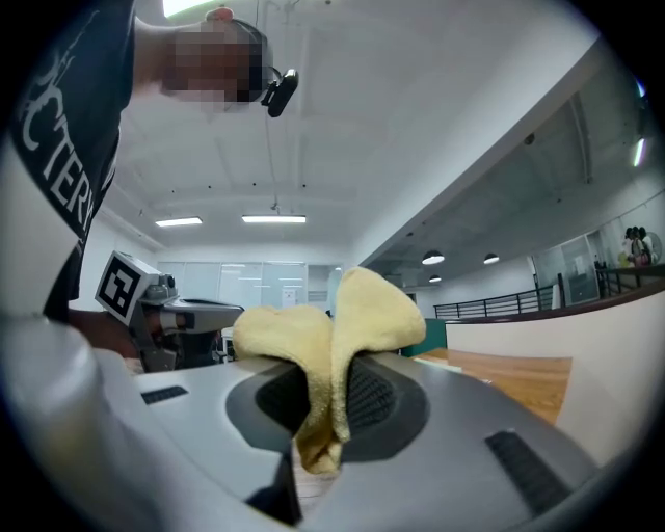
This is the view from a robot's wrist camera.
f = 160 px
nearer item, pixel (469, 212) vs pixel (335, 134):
pixel (335, 134)
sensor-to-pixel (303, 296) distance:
11.5 feet
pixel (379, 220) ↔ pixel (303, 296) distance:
7.5 feet
